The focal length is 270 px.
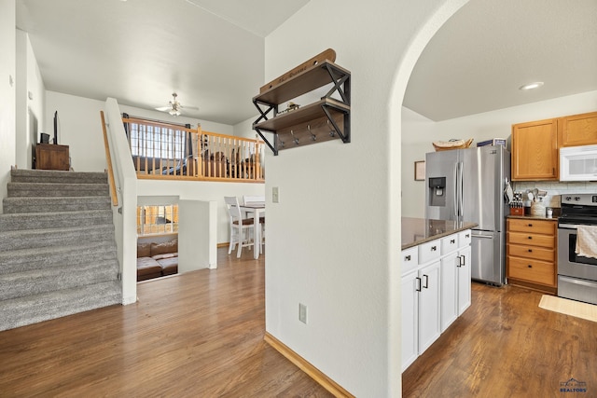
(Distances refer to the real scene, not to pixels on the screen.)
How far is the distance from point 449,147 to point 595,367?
290 cm

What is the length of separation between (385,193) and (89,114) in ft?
24.4

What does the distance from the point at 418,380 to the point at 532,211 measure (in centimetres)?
325

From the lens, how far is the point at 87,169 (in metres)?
6.31

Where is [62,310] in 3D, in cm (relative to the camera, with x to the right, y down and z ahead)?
(-226, 107, 257)

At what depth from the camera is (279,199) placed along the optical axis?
80.0 inches

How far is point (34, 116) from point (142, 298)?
13.2ft

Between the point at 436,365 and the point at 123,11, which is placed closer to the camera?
the point at 436,365

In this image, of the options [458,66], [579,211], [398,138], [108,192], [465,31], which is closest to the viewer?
[398,138]

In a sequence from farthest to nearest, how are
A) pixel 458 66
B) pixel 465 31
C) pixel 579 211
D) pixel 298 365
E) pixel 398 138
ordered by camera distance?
pixel 579 211, pixel 458 66, pixel 465 31, pixel 298 365, pixel 398 138

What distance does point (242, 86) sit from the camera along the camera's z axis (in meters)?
5.46

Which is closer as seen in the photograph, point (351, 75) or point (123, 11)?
point (351, 75)

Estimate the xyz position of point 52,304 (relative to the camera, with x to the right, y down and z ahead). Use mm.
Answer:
(-2315, 993, 2541)

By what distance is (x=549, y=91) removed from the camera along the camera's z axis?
3441mm

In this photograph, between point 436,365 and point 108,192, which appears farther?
point 108,192

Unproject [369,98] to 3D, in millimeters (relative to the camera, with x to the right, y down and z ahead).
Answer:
(369, -520, 1394)

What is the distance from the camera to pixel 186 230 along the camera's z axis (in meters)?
4.93

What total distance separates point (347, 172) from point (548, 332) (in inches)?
96.8

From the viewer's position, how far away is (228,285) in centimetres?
342

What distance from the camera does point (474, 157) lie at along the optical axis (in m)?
3.70

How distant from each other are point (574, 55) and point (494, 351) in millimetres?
2829

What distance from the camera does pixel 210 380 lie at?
170 centimetres

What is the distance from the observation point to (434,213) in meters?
4.12
